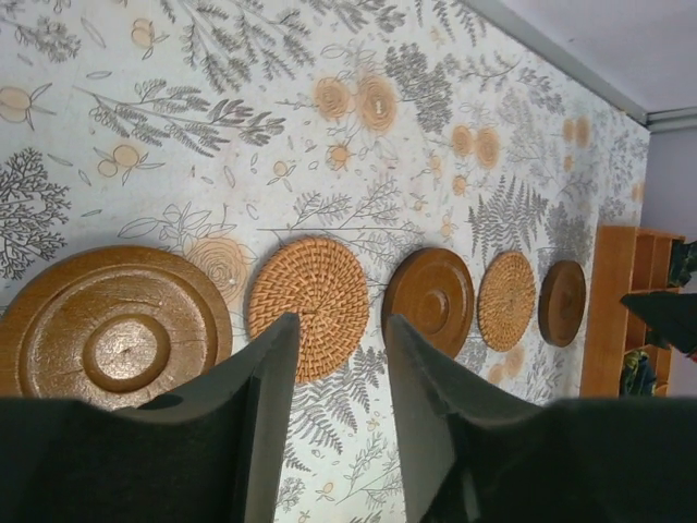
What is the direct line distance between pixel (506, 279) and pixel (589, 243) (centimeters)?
22.5 centimeters
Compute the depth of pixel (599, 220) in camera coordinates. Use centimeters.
59.7 centimeters
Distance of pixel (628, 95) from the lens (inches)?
25.8 inches
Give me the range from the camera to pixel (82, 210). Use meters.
0.202 meters
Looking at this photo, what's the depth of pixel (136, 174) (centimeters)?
21.5 centimeters
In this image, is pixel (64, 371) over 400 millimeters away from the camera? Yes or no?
no
